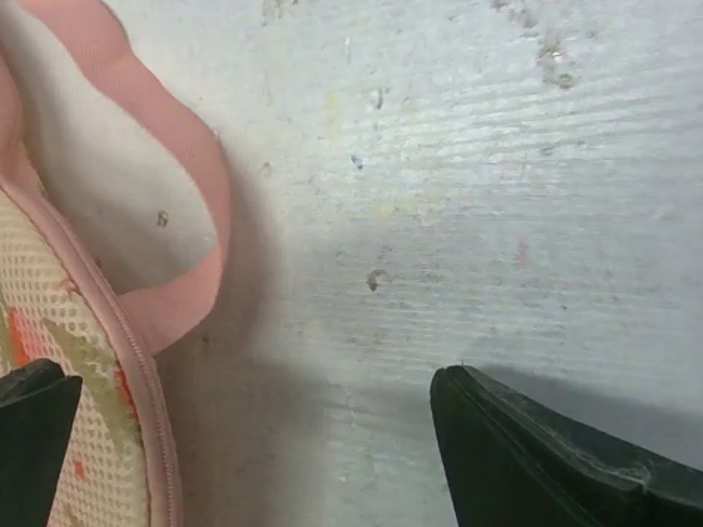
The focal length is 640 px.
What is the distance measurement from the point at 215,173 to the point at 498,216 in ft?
0.281

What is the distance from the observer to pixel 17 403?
10.6 cm

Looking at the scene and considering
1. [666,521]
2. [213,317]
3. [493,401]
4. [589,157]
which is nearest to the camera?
[666,521]

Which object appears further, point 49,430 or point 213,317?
point 213,317

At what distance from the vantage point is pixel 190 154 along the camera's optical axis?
0.652ft

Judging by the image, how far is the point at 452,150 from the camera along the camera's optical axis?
162 millimetres

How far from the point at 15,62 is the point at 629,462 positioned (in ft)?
0.811

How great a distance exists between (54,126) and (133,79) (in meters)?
0.044

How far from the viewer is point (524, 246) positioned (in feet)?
0.509

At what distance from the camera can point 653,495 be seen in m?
0.074

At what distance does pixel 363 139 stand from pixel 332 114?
1.2 centimetres

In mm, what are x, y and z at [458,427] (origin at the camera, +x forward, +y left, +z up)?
(134, -21, -34)

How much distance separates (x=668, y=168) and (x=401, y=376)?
0.077 meters

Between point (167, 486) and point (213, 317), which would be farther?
point (213, 317)

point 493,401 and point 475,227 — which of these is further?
point 475,227

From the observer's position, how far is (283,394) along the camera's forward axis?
0.618 feet

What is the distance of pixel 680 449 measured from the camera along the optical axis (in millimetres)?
143

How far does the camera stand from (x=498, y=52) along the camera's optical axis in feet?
0.511

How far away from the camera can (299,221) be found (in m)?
0.182

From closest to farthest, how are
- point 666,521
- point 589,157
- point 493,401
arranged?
1. point 666,521
2. point 493,401
3. point 589,157

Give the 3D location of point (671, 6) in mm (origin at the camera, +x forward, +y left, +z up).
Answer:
(140, -63, 51)

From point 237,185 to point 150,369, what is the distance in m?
0.062

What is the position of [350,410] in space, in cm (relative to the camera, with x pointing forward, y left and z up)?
(17.8, 0.1, -4.1)
